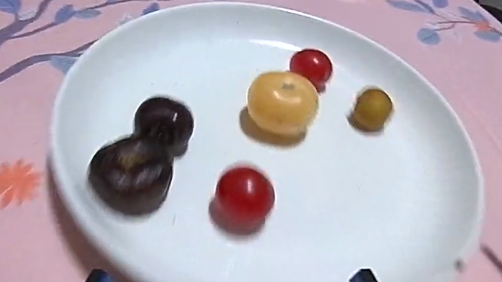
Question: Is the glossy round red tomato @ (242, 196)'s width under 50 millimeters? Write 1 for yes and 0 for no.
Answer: 1

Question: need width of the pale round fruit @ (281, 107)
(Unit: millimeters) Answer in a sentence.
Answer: Measured across, the pale round fruit @ (281, 107) comes to 42 millimeters.

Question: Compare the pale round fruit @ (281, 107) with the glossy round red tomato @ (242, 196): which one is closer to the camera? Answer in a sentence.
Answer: When the pale round fruit @ (281, 107) and the glossy round red tomato @ (242, 196) are compared by distance to the camera, the closer is the glossy round red tomato.

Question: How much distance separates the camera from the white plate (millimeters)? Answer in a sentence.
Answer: The distance from the camera to the white plate is 248 millimeters.

